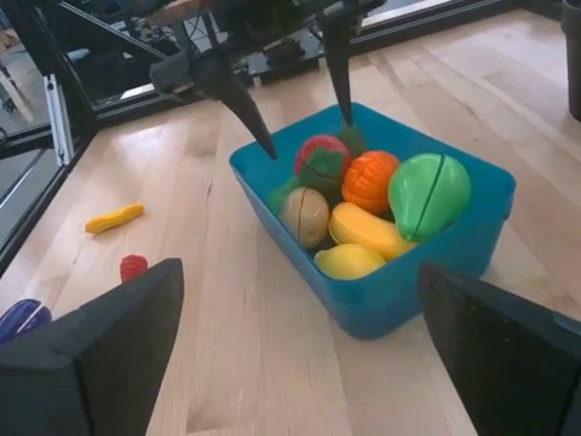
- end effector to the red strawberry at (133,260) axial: 21.5 centimeters.
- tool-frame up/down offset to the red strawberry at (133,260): 10.3 centimeters down.
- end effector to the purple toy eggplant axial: 17.6 centimeters.
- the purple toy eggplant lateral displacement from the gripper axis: 20.6 centimeters left.
